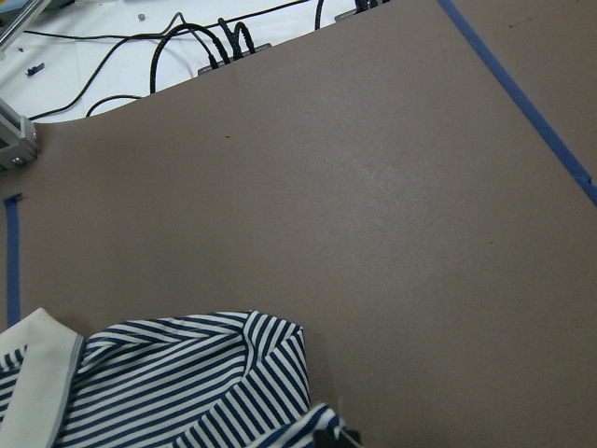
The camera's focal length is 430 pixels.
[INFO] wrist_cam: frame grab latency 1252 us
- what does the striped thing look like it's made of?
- fabric, probably soft woven or knit
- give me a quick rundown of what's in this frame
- A navy and white striped cloth item, with a plain off-white strip across it, lies at the lower left of a brown surface. Blue strips run along the left and upper right. Black cables and some metal hardware show on a white area at the top left.
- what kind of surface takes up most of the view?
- It's a flat, plain brown surface, like a tabletop.
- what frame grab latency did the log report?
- The log reported a frame grab latency of 1252 us.
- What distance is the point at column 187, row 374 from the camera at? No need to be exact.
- From the viewpoint of this photo, the point at column 187, row 374 is 27 cm away.
